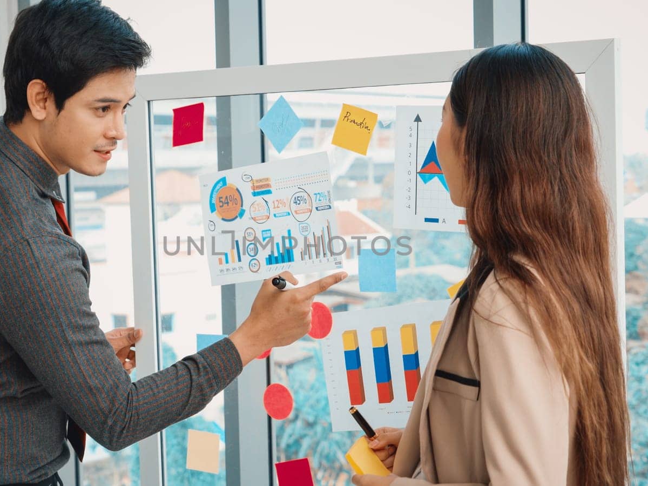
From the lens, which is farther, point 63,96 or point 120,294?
point 120,294

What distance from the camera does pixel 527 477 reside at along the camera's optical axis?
0.80 m

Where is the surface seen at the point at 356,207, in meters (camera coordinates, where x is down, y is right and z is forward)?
(-0.08, 0.07, 1.43)

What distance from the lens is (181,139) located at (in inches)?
59.7

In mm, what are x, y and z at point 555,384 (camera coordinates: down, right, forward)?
(182, 298, 825)

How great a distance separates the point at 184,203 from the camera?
4.97 feet

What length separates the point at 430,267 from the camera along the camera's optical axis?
139 centimetres

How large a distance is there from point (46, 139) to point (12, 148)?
59 mm

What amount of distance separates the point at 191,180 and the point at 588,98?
0.89 metres

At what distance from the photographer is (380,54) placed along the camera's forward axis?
6.62 feet

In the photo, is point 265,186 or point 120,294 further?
point 120,294

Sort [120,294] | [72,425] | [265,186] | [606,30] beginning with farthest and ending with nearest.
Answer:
1. [120,294]
2. [606,30]
3. [265,186]
4. [72,425]

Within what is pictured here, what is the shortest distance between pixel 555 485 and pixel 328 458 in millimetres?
753

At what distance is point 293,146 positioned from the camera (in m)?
1.45

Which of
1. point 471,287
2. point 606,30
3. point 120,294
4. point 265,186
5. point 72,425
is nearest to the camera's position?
point 471,287

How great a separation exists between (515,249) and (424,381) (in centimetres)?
26

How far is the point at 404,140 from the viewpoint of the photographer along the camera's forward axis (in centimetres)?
139

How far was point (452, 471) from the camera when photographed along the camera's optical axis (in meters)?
0.92

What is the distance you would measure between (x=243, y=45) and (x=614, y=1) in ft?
3.65

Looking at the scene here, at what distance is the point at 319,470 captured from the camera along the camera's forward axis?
4.89 feet

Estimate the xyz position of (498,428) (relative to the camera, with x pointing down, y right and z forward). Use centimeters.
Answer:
(24, 22, 81)

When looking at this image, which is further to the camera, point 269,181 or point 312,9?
point 312,9

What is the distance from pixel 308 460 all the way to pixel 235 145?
0.77 m
